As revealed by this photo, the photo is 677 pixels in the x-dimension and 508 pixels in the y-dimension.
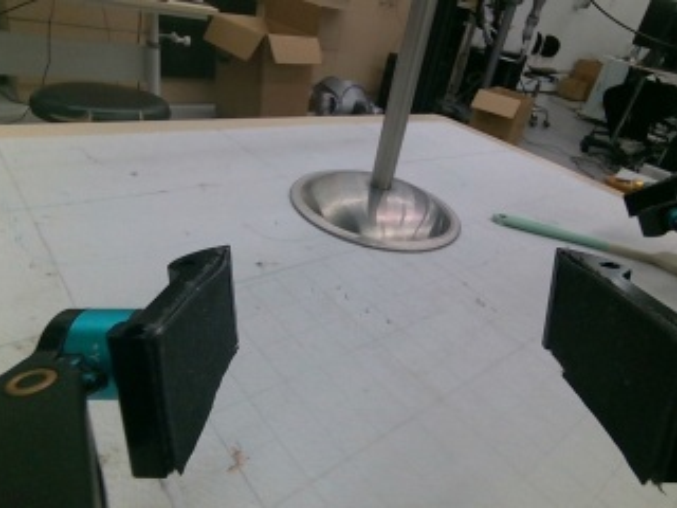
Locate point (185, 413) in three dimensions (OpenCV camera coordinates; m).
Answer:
(-0.025, 0.026, 0.075)

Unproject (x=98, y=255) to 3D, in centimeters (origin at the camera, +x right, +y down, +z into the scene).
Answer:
(-14.2, 0.1, 27.3)

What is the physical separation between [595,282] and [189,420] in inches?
3.03

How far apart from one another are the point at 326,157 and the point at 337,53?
269.4 cm

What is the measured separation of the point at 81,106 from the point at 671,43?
349.7 centimetres

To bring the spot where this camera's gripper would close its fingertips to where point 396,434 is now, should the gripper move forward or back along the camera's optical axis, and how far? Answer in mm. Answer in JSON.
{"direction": "forward", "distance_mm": 88}

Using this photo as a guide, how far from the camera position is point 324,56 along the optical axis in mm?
2848

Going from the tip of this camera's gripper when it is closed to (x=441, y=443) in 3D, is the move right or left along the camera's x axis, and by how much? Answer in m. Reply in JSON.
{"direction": "right", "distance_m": 0.034}

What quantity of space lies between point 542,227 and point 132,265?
0.344 meters

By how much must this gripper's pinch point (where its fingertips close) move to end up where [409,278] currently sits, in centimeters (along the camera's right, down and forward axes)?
(3.7, 0.9, 19.9)

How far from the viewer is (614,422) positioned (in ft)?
0.259

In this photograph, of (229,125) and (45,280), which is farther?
(229,125)

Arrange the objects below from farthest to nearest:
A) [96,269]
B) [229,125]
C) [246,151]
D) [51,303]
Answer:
[229,125] > [246,151] > [96,269] > [51,303]

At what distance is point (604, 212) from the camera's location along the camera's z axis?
50.3 cm

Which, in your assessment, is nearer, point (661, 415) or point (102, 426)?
point (661, 415)

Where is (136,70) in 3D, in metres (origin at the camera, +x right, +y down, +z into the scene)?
(-0.827, -0.750, 1.886)

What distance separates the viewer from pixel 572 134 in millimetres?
3580

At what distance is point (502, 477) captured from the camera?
0.632 ft

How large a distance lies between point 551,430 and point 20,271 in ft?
0.937

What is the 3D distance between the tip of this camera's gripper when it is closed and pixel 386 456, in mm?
110

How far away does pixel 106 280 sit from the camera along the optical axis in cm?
25.5

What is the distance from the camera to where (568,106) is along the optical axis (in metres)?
3.939

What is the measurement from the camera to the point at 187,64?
2488 millimetres

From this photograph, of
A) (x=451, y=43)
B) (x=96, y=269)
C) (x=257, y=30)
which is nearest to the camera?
(x=96, y=269)

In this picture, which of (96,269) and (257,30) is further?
(257,30)

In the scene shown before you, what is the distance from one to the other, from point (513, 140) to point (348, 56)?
3.936 feet

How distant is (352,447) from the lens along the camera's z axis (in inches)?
7.58
